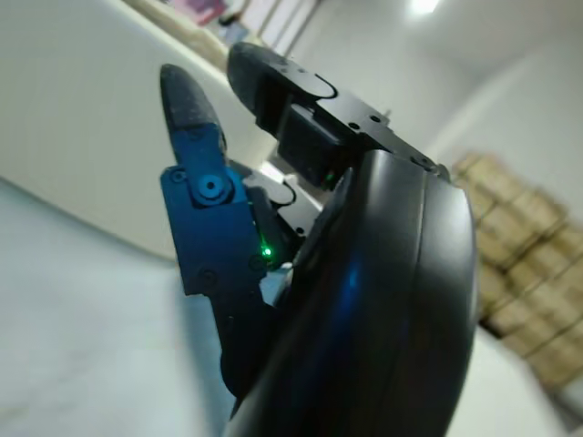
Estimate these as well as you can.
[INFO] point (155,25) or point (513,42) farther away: Point (513,42)
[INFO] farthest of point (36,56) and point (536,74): Point (536,74)
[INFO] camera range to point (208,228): 72 millimetres
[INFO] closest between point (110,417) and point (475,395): Point (110,417)
